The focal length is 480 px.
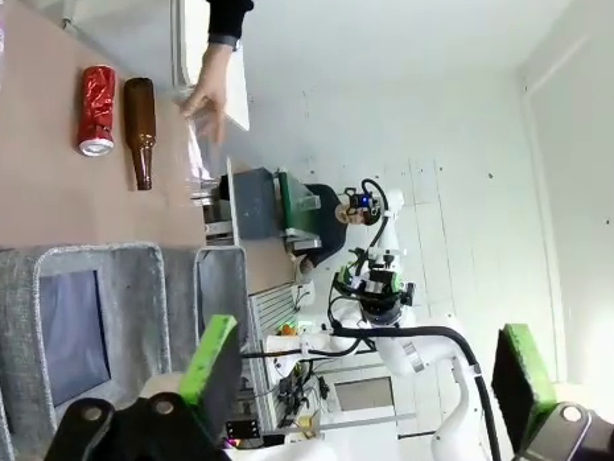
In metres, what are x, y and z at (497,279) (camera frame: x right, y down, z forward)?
(1.312, 0.347, 3.128)

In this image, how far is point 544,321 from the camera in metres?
3.057

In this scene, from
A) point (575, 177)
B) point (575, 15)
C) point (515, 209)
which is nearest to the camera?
point (575, 15)

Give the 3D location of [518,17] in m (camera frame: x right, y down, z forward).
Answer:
(1.216, -1.233, 2.399)

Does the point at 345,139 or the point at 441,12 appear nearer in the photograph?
the point at 441,12

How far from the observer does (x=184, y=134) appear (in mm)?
1050

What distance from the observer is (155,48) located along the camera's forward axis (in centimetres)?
173.3

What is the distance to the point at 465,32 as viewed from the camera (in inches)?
100.91

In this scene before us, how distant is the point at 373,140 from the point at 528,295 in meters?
1.551

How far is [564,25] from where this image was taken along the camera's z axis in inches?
95.82

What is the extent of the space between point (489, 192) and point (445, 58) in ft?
3.188

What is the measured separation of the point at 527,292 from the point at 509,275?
0.187 metres

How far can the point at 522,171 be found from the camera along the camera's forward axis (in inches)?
122.91

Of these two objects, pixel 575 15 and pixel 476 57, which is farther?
pixel 476 57

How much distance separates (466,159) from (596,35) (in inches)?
50.59

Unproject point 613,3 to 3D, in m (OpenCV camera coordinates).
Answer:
(1.558, -1.160, 1.897)

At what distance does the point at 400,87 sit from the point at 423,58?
40.4cm

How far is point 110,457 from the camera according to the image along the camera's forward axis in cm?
8.8

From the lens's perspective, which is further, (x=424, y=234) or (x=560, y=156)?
(x=424, y=234)

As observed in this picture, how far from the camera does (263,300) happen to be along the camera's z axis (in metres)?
2.215

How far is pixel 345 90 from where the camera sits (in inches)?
128.20

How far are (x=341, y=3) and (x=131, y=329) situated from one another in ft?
6.776

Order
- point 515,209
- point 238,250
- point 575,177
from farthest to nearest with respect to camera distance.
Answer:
point 515,209 → point 575,177 → point 238,250
